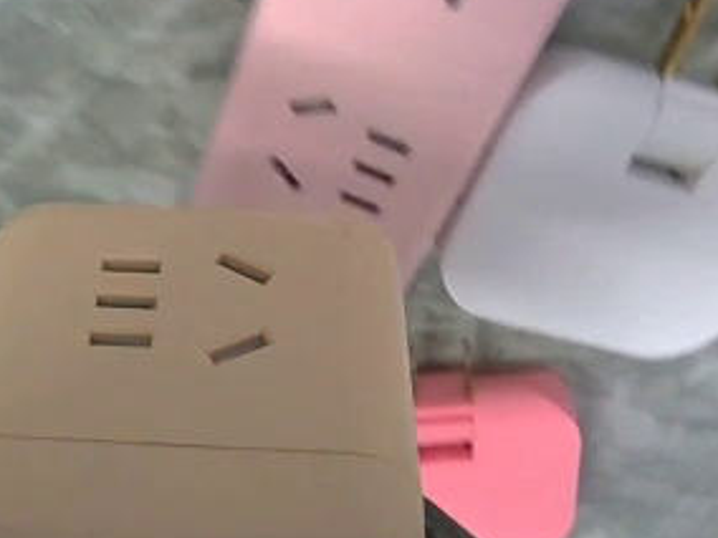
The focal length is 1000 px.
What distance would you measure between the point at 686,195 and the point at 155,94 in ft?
0.345

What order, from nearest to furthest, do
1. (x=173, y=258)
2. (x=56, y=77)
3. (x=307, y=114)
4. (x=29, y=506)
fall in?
(x=29, y=506)
(x=173, y=258)
(x=307, y=114)
(x=56, y=77)

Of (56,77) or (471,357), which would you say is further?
(471,357)

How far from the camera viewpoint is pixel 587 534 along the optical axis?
0.938 ft

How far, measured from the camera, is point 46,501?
0.101 metres

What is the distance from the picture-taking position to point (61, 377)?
111 mm

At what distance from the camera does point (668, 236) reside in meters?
0.208

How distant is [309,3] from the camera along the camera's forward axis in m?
0.166

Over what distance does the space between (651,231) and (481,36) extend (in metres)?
0.061

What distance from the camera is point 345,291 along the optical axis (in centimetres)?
12.6

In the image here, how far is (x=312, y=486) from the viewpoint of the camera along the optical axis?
0.105 m

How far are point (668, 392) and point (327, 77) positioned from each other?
0.131 m

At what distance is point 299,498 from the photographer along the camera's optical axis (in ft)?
0.342

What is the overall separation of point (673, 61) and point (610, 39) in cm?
1.2

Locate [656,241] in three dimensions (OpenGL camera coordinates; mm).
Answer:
(58, 5, -208)

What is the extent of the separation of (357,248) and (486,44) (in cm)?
5.4

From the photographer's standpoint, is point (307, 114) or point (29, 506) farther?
point (307, 114)

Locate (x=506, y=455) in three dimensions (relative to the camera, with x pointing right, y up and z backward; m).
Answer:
(0.035, -0.045, -0.243)

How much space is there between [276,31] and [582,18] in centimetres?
6.3

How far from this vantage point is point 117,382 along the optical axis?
0.365 ft

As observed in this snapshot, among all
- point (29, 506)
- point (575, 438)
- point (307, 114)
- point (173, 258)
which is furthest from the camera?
point (575, 438)

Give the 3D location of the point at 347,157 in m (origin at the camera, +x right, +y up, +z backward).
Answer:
(-0.002, 0.019, -0.182)
